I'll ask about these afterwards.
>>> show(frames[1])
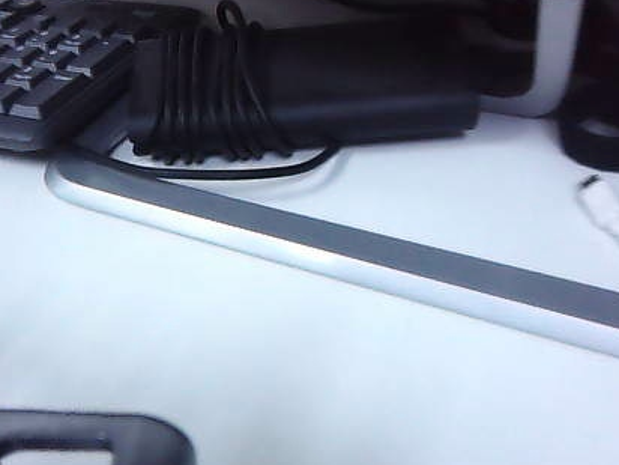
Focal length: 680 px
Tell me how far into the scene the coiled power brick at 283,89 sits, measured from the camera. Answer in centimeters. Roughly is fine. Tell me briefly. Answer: 29 centimetres or so.
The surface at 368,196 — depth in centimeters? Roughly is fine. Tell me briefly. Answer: Close to 27 centimetres.
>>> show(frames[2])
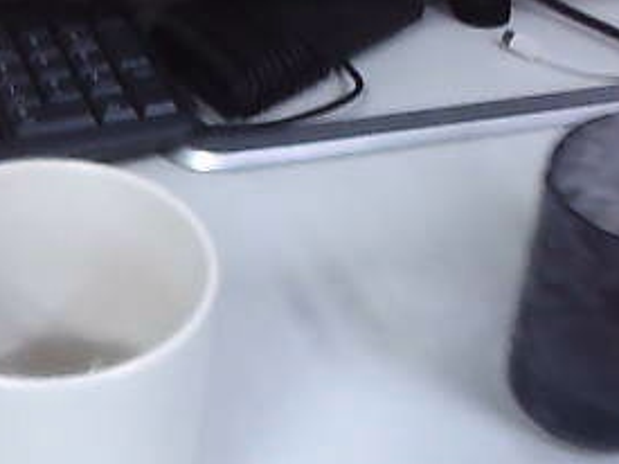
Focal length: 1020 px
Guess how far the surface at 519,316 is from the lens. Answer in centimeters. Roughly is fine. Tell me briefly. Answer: 37 centimetres or so.
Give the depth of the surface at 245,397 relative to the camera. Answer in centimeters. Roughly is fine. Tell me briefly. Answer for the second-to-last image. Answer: Looks like 20 centimetres.
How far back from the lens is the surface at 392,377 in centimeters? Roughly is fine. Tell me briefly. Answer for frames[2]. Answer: I'd say 40 centimetres.
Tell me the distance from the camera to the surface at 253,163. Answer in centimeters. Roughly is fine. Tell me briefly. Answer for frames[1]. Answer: It's roughly 29 centimetres from the lens.
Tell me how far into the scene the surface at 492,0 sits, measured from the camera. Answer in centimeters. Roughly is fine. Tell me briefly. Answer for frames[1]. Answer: 31 centimetres from the camera.
